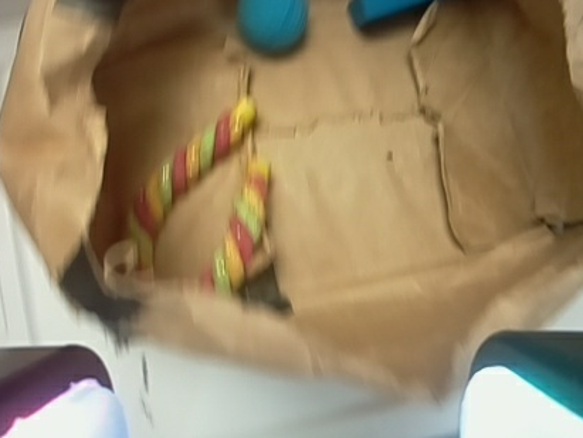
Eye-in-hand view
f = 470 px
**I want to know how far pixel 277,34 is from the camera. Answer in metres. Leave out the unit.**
0.251

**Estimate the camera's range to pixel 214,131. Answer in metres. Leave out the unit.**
0.252

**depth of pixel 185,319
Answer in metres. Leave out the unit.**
0.141

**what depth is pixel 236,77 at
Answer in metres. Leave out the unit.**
0.269

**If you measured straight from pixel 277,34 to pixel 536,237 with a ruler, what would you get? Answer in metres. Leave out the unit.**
0.178

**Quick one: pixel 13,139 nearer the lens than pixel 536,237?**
yes

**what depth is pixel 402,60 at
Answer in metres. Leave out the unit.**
0.278

